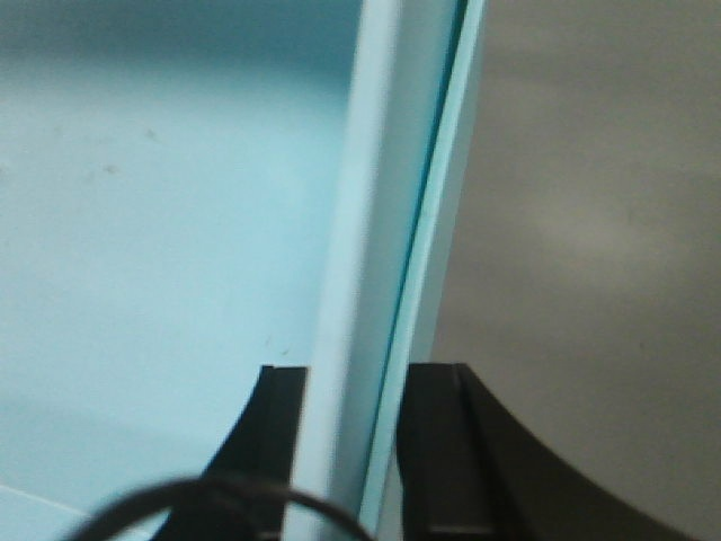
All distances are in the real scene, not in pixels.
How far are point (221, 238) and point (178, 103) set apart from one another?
4.9 centimetres

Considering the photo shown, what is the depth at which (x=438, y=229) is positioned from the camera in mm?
155

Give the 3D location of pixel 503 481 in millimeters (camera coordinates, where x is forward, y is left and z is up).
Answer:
(75, -19, -31)

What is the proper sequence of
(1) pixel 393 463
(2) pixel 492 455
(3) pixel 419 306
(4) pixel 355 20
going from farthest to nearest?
(4) pixel 355 20, (3) pixel 419 306, (1) pixel 393 463, (2) pixel 492 455

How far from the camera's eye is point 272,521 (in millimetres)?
74

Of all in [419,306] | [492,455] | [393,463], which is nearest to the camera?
[492,455]

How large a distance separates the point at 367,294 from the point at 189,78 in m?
0.14

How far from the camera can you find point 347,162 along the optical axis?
81 millimetres

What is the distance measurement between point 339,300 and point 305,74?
0.421ft

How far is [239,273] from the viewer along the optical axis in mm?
201

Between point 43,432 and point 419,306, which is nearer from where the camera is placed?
point 419,306

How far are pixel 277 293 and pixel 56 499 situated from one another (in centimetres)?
12.3

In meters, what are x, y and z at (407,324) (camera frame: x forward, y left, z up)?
(0.122, -0.010, -0.016)

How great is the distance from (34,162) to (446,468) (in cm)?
19.4

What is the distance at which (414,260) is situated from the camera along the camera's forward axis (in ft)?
0.43

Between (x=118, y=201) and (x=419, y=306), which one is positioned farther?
(x=118, y=201)

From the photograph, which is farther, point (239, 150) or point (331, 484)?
point (239, 150)

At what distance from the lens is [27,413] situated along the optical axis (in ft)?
0.71

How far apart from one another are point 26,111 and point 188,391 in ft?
0.39

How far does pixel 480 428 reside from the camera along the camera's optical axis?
90mm

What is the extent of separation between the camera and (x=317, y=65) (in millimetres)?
191

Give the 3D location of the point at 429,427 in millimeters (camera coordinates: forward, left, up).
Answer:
(94, -12, -30)

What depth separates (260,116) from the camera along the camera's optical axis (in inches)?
7.61
